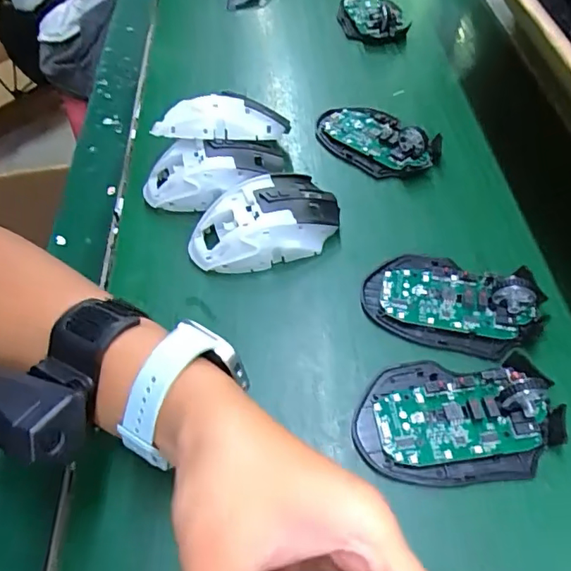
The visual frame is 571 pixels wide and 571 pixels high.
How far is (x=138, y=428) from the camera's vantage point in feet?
0.834

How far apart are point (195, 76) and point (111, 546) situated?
2.941 feet

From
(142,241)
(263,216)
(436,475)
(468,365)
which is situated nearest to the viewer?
(436,475)

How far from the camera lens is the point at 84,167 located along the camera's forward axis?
1.536ft

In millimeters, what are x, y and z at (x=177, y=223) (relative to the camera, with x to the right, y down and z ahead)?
(-87, -50, 417)

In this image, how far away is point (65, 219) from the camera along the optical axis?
41.6 centimetres

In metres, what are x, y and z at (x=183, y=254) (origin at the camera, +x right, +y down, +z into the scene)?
(-0.078, -0.024, 0.393)

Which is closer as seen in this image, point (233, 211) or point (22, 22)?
point (233, 211)

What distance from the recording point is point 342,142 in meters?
0.457

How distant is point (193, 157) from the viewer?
0.413 m

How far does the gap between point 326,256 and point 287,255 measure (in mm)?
31

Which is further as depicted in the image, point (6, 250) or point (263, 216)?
point (263, 216)

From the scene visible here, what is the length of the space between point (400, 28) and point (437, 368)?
422 mm

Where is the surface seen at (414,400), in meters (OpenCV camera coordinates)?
(0.077, 0.069, 0.307)

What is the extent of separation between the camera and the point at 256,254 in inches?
14.55

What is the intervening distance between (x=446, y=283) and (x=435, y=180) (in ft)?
0.388

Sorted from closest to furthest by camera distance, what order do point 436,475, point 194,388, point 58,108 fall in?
1. point 194,388
2. point 436,475
3. point 58,108

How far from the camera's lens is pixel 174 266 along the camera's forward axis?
389 millimetres

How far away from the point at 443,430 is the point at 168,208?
10.54 inches

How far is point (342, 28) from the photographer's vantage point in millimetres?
580

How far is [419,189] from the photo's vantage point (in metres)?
0.429

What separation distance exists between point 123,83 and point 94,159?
0.124m

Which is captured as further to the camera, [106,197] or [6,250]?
[106,197]
